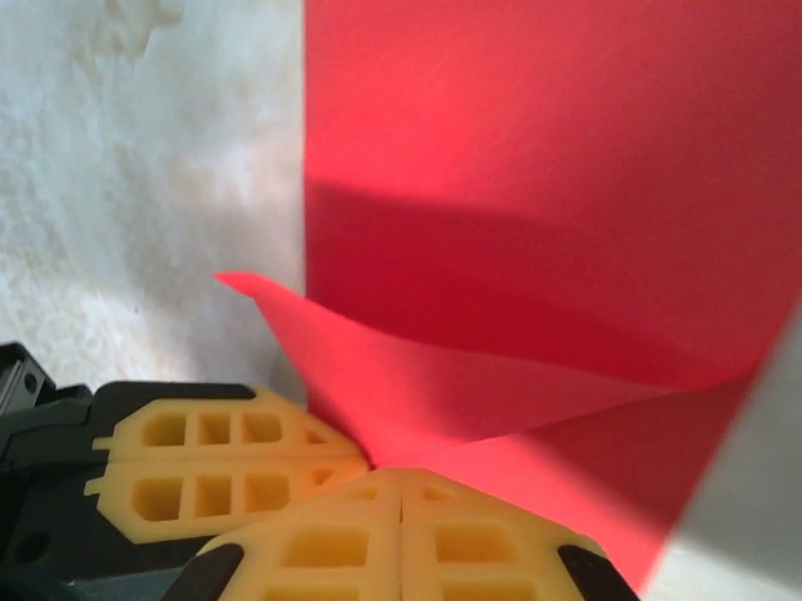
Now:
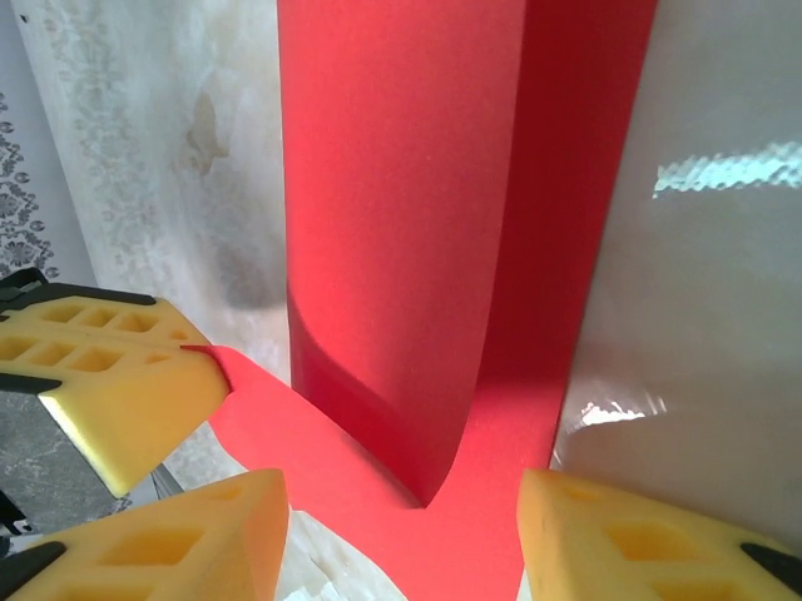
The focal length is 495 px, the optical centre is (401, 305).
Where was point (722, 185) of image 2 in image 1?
out of view
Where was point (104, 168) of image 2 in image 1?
out of view
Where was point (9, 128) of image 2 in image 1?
out of view
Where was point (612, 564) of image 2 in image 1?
on the gripper
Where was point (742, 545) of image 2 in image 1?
on the gripper
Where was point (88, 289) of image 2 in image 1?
moved
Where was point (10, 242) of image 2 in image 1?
out of view
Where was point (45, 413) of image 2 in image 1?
out of view
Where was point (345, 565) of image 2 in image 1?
hidden
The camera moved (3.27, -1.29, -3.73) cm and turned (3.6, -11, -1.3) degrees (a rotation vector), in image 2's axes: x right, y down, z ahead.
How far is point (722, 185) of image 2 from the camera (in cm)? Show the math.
Match in image 1: out of view, so can't triangulate
Depth ≈ 6.1 cm
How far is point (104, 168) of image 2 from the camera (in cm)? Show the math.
Match in image 1: out of view, so can't triangulate
Depth ≈ 36.9 cm
